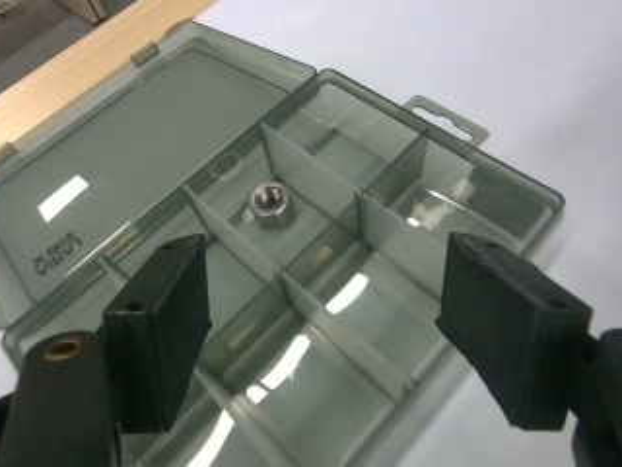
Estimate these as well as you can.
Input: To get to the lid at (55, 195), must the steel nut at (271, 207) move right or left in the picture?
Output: left
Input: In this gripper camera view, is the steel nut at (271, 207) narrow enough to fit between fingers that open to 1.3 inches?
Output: yes
